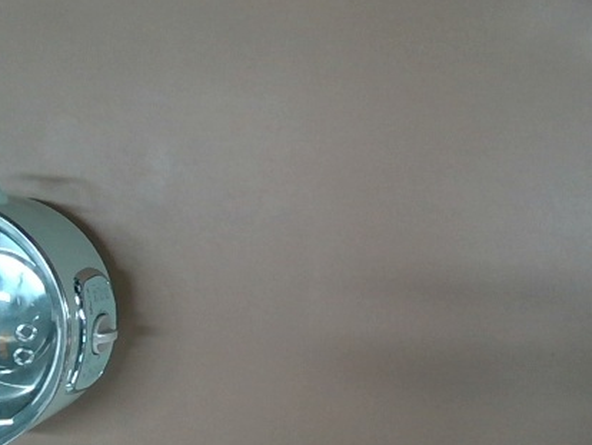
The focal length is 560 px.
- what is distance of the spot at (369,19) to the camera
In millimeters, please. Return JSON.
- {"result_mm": 624}
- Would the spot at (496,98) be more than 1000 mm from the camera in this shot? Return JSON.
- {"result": false}
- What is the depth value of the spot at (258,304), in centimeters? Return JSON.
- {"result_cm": 62}
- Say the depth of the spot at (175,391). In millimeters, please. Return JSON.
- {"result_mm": 620}
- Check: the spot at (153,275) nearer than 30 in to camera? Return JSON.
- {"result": true}
